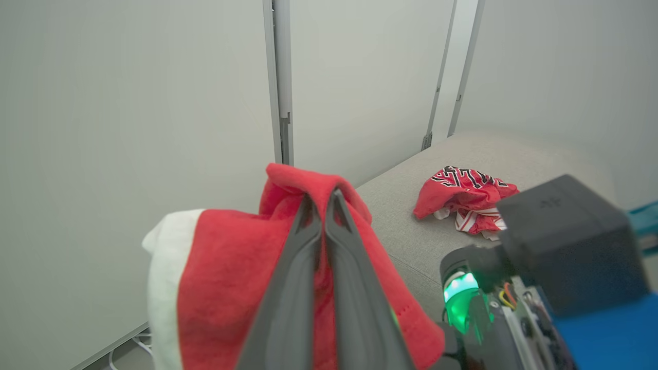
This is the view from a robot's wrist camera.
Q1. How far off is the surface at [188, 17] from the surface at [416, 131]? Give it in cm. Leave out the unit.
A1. 121.3

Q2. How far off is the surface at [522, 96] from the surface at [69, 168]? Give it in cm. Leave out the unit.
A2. 156.1

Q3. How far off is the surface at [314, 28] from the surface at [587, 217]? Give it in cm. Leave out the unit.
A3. 75.1

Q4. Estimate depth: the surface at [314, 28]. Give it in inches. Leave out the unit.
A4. 26.6

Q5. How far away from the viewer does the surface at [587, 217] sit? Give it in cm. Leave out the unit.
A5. 6.2

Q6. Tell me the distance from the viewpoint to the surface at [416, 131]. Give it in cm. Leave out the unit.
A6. 140.6

